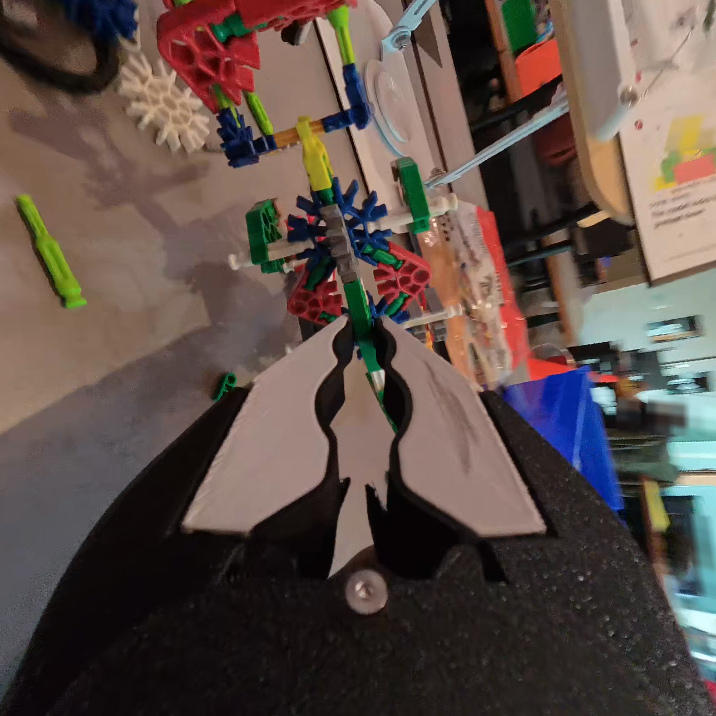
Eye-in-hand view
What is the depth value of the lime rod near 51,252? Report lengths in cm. Around 12.5 centimetres.
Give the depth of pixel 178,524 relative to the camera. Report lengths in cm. Roughly 6.5 centimetres.
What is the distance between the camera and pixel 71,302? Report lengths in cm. Approximately 12.7 centimetres.
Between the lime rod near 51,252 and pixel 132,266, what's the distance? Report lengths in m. I get 0.027 metres.
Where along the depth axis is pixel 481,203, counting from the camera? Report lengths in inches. Somewhere near 22.6 inches.
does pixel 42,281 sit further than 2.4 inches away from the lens Yes
